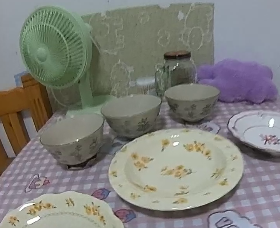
Measured from the camera, is the green fan at pixel (56,52) farther than the purple plush cushion at pixel (237,80)? (yes/no)
no
Measured from the camera, is the pink-flowered dish at pixel (271,136) farther than the point at (156,79)? (yes/no)
no
Measured from the camera, is the point at (76,3) farther than the round yellow-flowered plate at pixel (175,170)? (yes/no)
yes
Measured from the camera, is the point at (154,149) farther than the point at (145,79)? (yes/no)
no
